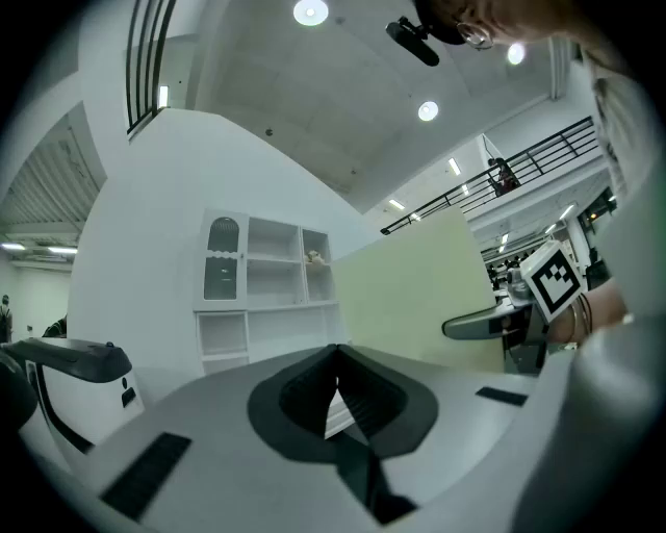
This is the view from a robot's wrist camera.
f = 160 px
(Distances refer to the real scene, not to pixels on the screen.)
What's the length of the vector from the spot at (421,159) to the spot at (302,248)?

Approximately 15.7 feet.

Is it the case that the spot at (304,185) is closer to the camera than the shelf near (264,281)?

No.

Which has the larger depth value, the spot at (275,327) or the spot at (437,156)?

The spot at (437,156) is more distant.

